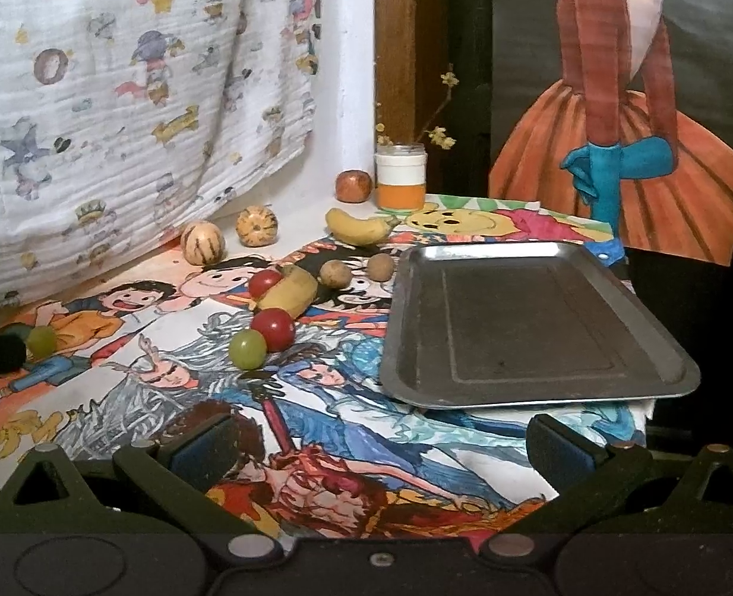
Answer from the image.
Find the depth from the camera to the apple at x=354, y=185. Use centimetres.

75.8 centimetres

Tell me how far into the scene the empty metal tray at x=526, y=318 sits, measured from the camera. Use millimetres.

340 millimetres

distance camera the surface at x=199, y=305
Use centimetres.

36.6 centimetres

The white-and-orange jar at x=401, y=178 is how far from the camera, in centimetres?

68.7 centimetres

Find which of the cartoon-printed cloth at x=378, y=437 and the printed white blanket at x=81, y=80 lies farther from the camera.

The printed white blanket

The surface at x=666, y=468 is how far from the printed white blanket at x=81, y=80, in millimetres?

471 millimetres

